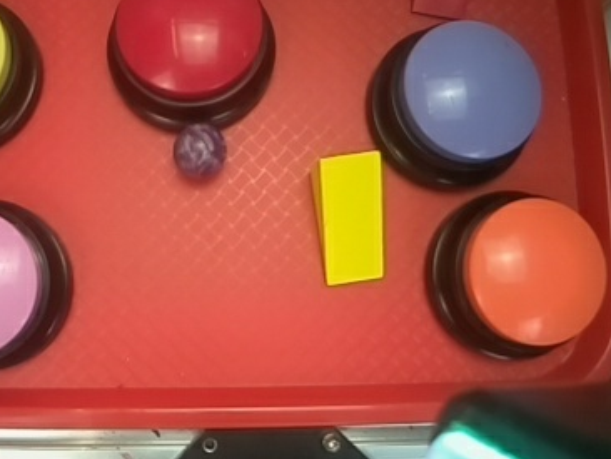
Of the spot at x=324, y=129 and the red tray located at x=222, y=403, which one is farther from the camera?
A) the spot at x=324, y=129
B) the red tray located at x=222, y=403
A

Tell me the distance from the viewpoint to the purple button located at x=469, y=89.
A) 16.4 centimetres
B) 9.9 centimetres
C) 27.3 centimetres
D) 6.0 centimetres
C

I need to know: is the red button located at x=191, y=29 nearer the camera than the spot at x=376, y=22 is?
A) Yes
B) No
A

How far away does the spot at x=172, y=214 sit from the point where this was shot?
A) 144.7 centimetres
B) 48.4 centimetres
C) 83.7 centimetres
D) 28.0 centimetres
D

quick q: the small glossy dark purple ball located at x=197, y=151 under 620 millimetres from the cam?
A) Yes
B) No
A

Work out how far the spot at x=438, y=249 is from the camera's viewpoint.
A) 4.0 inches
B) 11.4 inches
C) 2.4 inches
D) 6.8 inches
B

